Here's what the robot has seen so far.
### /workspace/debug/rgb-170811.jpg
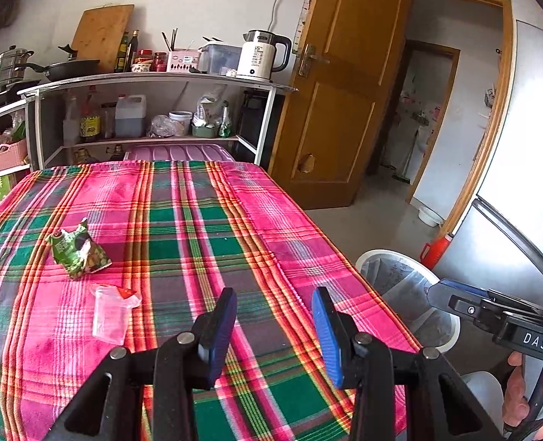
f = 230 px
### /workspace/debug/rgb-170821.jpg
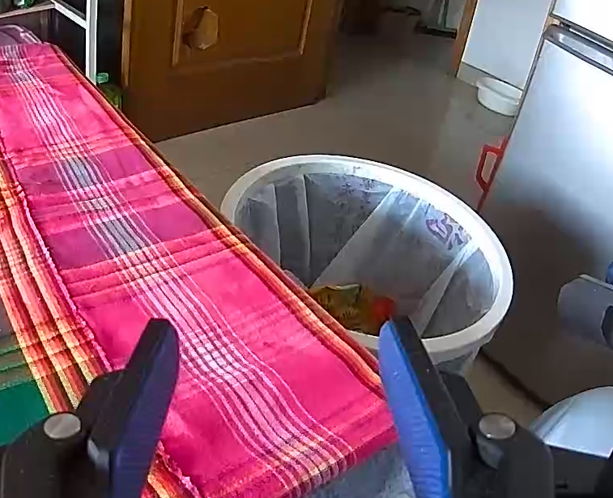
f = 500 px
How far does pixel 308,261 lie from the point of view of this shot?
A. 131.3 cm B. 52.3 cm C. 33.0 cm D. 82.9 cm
B
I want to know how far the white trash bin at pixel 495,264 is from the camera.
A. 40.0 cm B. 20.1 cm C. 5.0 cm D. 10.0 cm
A
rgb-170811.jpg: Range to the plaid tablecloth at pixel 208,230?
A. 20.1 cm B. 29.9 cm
B
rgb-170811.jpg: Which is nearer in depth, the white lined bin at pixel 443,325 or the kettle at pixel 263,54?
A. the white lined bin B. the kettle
A
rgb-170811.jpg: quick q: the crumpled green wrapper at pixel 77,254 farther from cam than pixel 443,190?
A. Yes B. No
B
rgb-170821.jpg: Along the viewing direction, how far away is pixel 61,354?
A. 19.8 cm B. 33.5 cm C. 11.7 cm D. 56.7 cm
A
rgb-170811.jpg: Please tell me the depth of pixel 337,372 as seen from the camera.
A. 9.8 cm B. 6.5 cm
B
